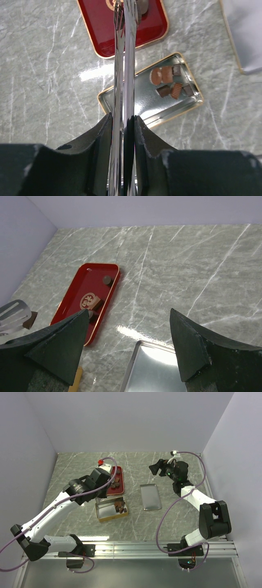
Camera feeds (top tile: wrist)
Tell me if the red tray at (102, 28) is beyond 60 centimetres from the camera. (yes/no) No.
Seen from the camera, which is farther off, the point at (49, 142) or the silver lid at (245, 33)? The point at (49, 142).
Which has the larger distance to the camera, the point at (244, 39) or the point at (241, 177)? The point at (244, 39).
From where the camera stands, is the point at (129, 110) or the point at (48, 75) closer? The point at (129, 110).
What's the depth of the gold tin at (144, 95) in this frame? A rough figure will do. Approximately 37 centimetres.
How far away from the viewer does the point at (188, 49) sit? A rough figure will do. Approximately 35 centimetres.
Checking: how far is the point at (48, 75) from the gold tin at (144, 95)? A rough figure will do. Approximately 24 centimetres.
